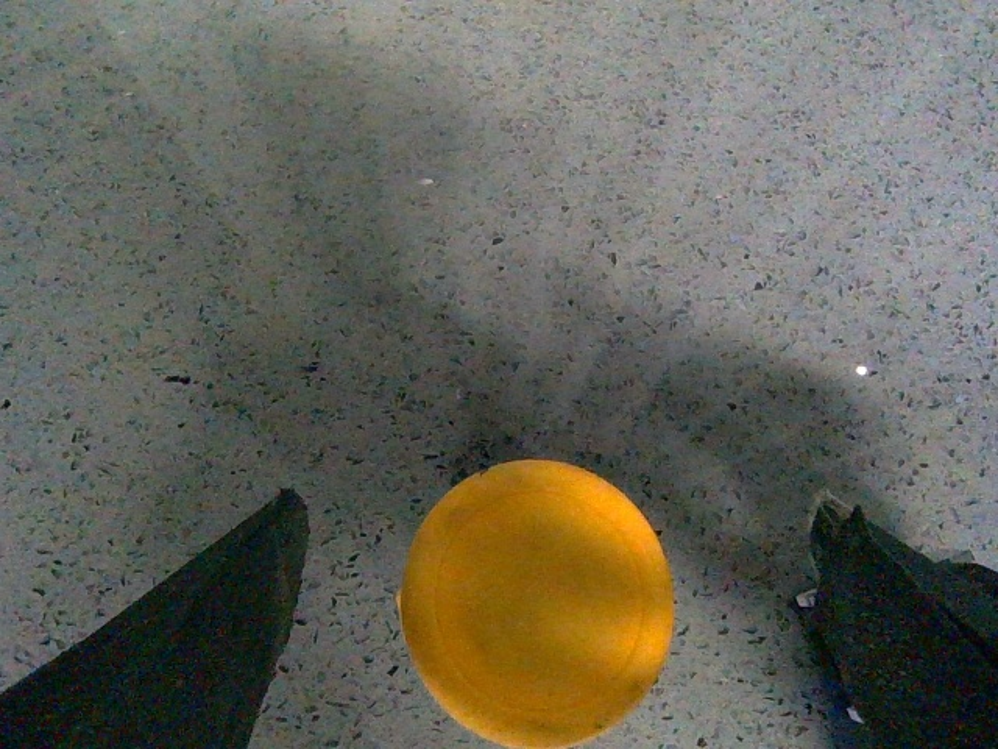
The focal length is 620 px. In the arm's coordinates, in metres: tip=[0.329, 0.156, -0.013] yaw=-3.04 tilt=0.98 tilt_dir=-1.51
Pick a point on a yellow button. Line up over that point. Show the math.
Yellow button: at (538, 599)
Going straight down, the gripper lands at: (553, 514)
Error right in the picture ≈ -0.005 m
Error up in the picture ≈ -0.016 m
Picture right, in the arm's axes = (cos(yaw), sin(yaw)) = (cos(-3.04), sin(-3.04)) = (-0.995, -0.101)
Picture up, in the arm's axes = (-sin(yaw), cos(yaw)) = (0.101, -0.995)
Move = error right × picture right + error up × picture up = -0.005 × (-0.995, -0.101) + (-0.016) × (0.101, -0.995) = (0.003, 0.016) m
Goal = tip + move = (0.329, 0.156) + (0.003, 0.016) = (0.332, 0.172) m
Length of the move = √(0.003² + 0.016²) = 0.016 m
Lined up before moving (within 0.02 m)? 0.016 < 0.02, so yes
